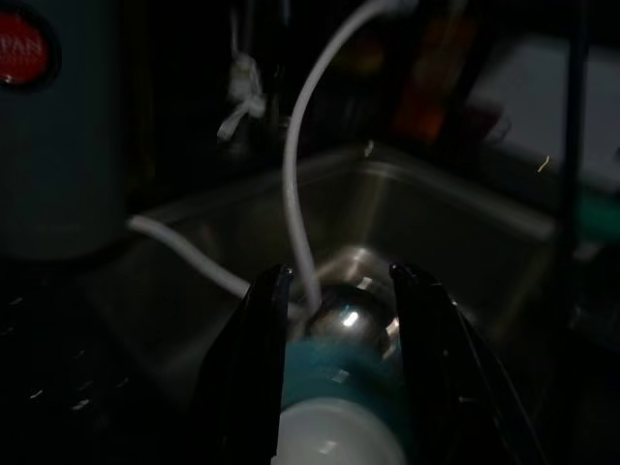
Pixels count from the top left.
How far away does pixel (x=439, y=34) sit from the point where this was shot? Tell me briefly. -> That's 0.638 m.
How far away does pixel (x=291, y=216) sit from the point where this was shot? Tell me briefly. -> That's 0.375 m.
How far away does pixel (x=233, y=173) sit from the point where this was shot? Tell me briefly. -> That's 0.506 m.
